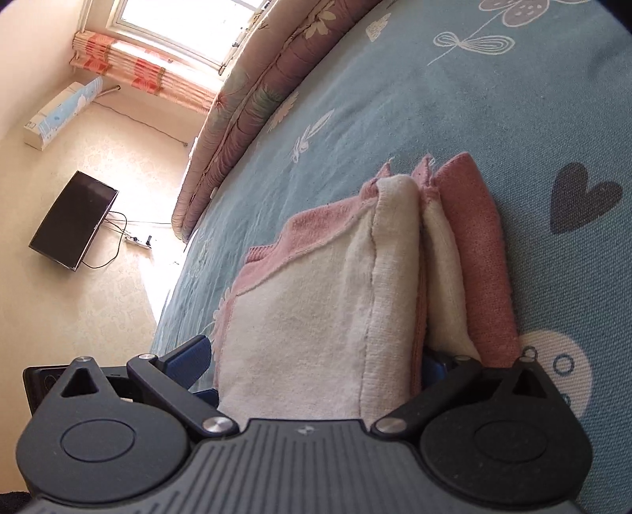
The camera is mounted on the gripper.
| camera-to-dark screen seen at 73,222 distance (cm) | 157.9 |
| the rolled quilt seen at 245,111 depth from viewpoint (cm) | 90.5 |
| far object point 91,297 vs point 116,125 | point 116,125 |
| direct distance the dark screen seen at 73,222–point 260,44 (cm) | 178.4 |
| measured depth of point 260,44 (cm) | 69.1 |
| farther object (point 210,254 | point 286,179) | point 210,254 |
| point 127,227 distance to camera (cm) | 194.1 |
